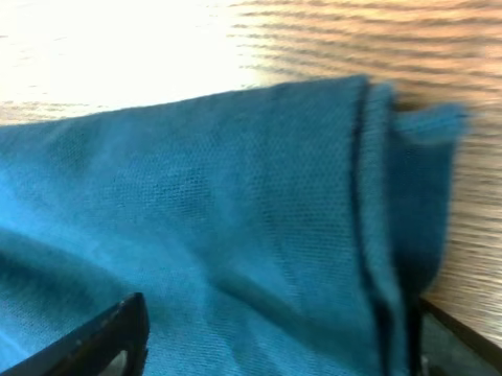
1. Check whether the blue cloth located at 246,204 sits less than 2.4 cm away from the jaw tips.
no
